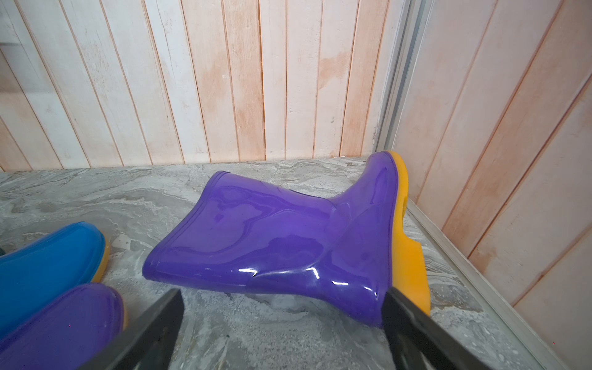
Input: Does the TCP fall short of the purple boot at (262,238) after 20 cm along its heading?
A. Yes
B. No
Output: B.
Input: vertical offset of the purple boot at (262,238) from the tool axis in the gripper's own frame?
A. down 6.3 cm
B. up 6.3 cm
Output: A.
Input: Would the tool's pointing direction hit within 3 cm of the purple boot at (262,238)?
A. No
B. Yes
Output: A.
